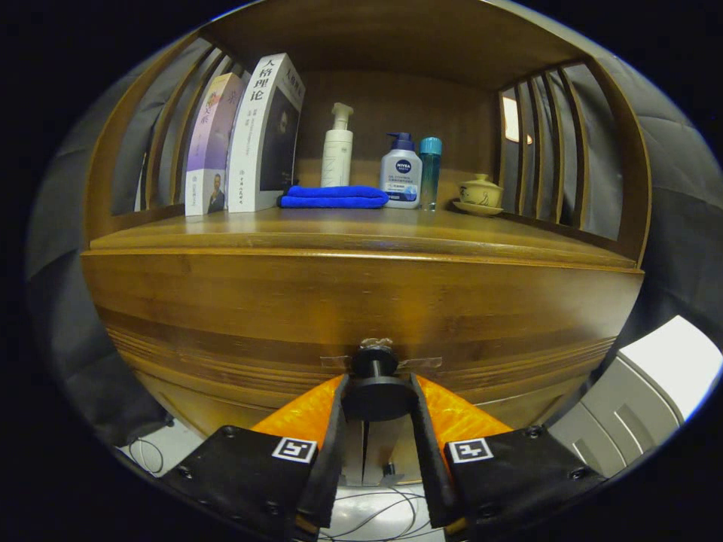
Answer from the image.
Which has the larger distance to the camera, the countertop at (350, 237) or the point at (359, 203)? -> The point at (359, 203)
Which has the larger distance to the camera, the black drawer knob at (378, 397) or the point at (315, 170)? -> The point at (315, 170)
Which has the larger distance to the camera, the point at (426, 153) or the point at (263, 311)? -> The point at (426, 153)
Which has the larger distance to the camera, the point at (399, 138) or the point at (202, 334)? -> The point at (399, 138)
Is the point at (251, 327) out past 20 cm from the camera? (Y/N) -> N
